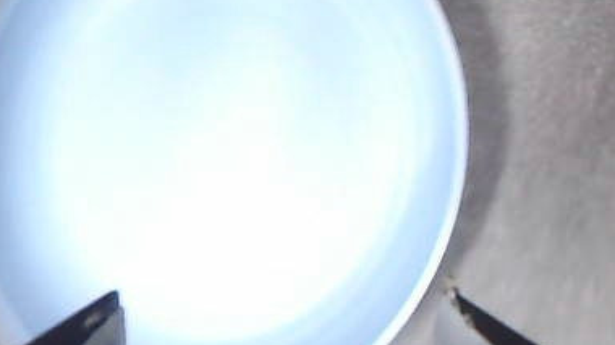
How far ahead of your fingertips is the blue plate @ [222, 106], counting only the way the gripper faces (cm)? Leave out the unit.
16

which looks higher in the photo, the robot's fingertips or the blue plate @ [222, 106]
the blue plate @ [222, 106]

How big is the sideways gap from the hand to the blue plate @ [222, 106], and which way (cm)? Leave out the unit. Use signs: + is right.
-2

